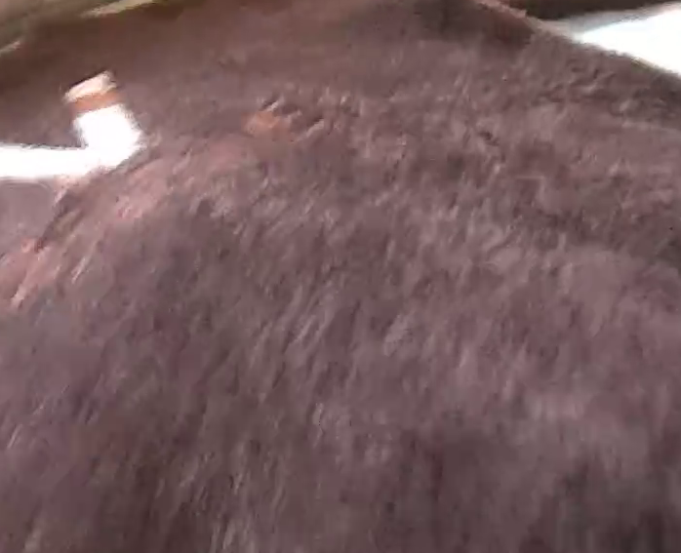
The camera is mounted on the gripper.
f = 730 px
Prompt: whats closer to the camera the point at column 380, row 297 or the point at column 629, row 172
Tell me briefly.
Response: Should be the point at column 380, row 297.

Prompt: I need to know which of the point at column 219, row 17 and the point at column 648, row 342 is farther from the camera. Tell me briefly.
Response: The point at column 219, row 17, by depth.

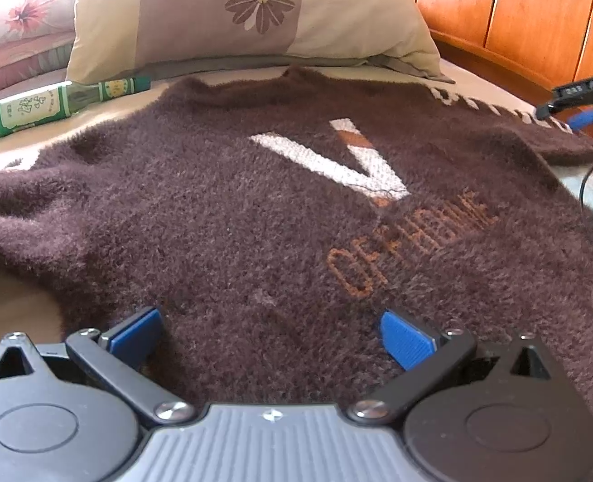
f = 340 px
Prompt: whats closer to the camera the point at column 292, row 156 or the point at column 264, row 434
Tell me briefly.
Response: Should be the point at column 264, row 434.

Prompt: I need to know which of the point at column 125, row 179 and the point at column 316, row 369 is farther from the camera. Tell me briefly.
Response: The point at column 125, row 179, by depth.

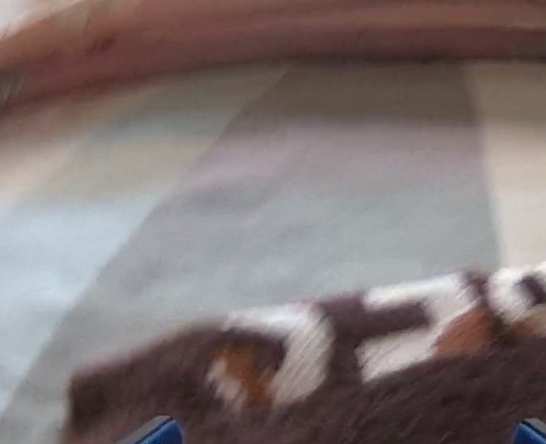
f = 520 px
Prompt: whats closer to the camera the point at column 394, row 142 or the point at column 376, row 362
Tell me briefly.
Response: Should be the point at column 376, row 362.

Prompt: I need to know which of the point at column 177, row 203 and the point at column 106, row 266 is farther from the camera. Tell me briefly.
Response: The point at column 177, row 203, by depth.

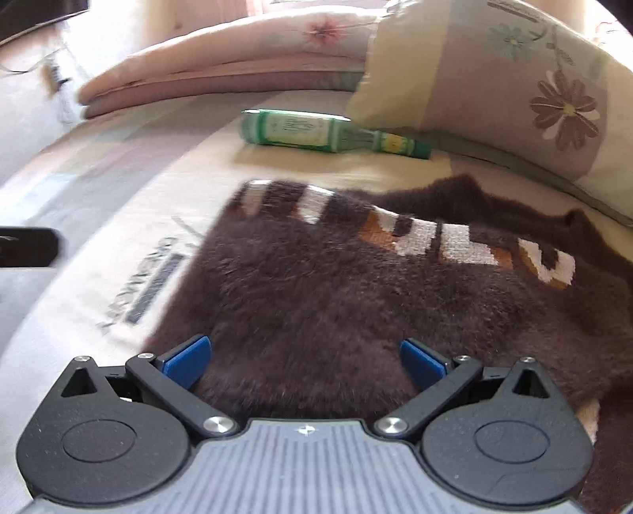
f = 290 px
Prompt: whats closer to the camera the point at column 328, row 372 or the point at column 432, row 441
Tell me briefly.
Response: Should be the point at column 432, row 441.

Prompt: I need to know which of the point at column 371, row 112 and the point at column 175, row 337 is farther from the camera. Tell me briefly.
Response: The point at column 371, row 112, by depth.

